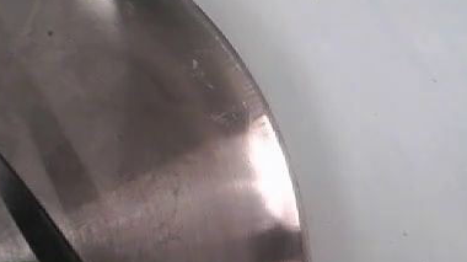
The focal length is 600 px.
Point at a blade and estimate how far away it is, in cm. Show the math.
Pixel: (43, 242)
Opposite edges: (24, 237), (51, 220)
Span in pixels = √((51 − 24)² + (237 − 220)²) = 32 px
True span ≈ 1.0 cm
Depth = focal length × true span / span in pixels = 600 × 1.0 / 32 = 18.8 cm
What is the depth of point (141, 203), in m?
0.215
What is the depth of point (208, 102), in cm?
22.7
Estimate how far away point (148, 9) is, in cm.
22.5
